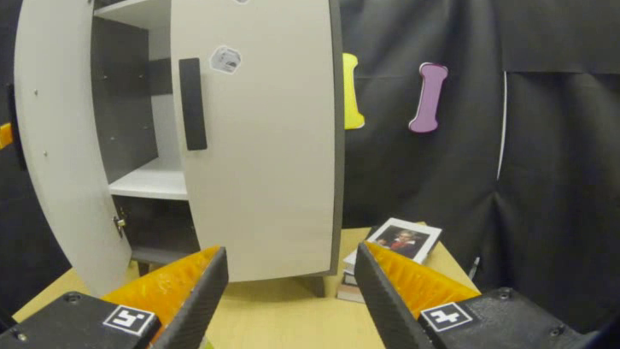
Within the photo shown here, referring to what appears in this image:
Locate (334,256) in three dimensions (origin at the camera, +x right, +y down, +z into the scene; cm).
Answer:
(5.2, 19.0, 53.7)

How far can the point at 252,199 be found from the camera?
443mm

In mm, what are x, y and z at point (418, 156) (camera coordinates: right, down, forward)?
(417, -66, 984)

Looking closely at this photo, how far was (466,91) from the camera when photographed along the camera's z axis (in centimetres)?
87.0

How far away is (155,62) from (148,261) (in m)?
0.601

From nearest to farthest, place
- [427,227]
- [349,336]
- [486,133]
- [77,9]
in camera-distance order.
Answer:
[77,9], [349,336], [427,227], [486,133]

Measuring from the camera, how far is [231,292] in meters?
0.640

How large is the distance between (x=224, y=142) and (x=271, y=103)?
0.321 feet

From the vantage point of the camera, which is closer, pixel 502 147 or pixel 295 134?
pixel 295 134

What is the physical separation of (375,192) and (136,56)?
3.156ft

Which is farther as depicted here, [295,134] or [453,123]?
[453,123]

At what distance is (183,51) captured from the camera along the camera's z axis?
317 millimetres

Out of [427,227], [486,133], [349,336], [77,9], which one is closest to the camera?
[77,9]

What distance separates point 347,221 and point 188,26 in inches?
38.68

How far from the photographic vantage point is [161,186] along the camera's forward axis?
0.514 metres

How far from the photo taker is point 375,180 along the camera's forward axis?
1032 millimetres

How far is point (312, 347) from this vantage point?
46.7 centimetres

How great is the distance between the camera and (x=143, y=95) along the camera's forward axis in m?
0.595

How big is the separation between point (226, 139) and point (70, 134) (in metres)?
0.307

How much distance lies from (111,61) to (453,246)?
147.7cm

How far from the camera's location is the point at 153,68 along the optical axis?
60.5 centimetres

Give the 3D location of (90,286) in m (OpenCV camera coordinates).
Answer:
(-0.416, 0.274, 0.362)

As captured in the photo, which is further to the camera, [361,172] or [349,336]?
[361,172]
